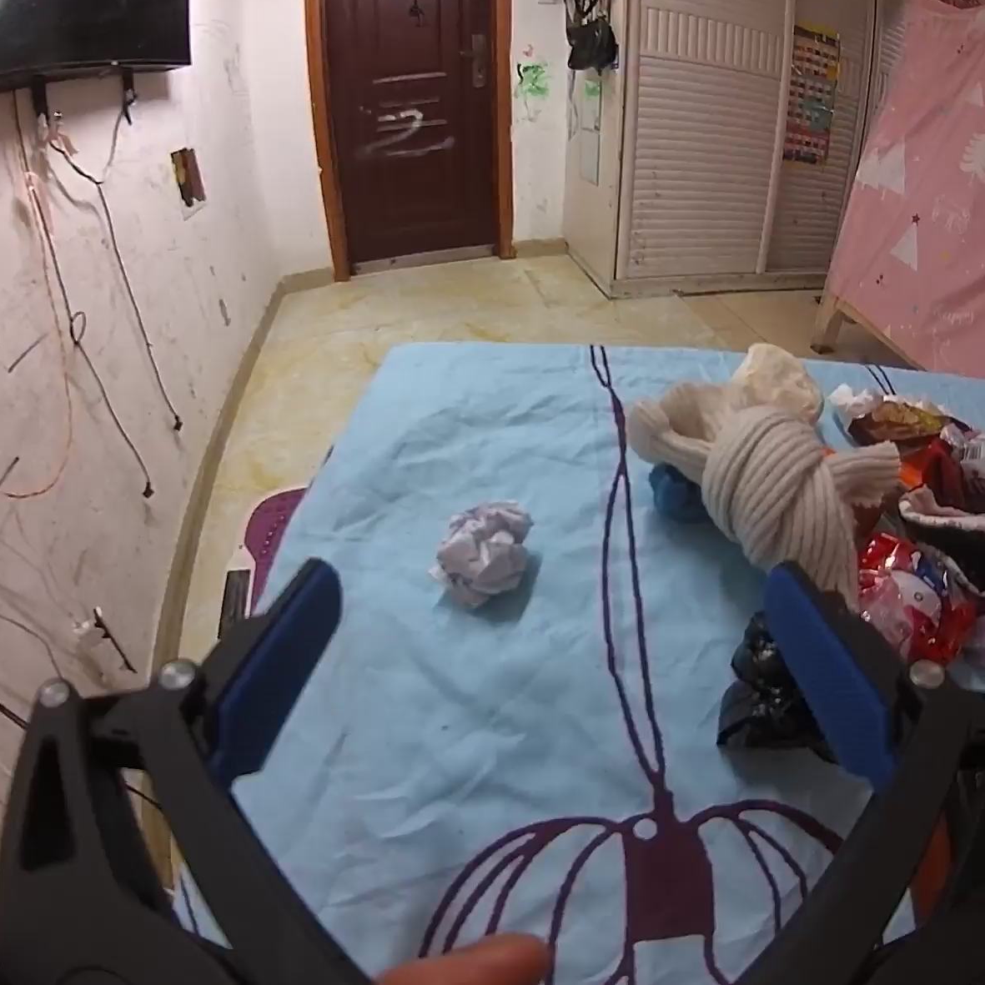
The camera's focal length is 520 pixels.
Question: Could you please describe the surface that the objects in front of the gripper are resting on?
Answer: They are resting on a light blue cloth with a dark purple printed design.

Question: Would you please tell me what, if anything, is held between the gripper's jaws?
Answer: Nothing at all.

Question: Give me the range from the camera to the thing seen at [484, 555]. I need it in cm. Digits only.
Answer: 17.9

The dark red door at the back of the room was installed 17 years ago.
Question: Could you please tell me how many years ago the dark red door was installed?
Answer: 17 years ago.

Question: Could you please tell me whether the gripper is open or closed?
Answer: It is open.

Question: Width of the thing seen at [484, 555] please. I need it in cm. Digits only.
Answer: 3.4

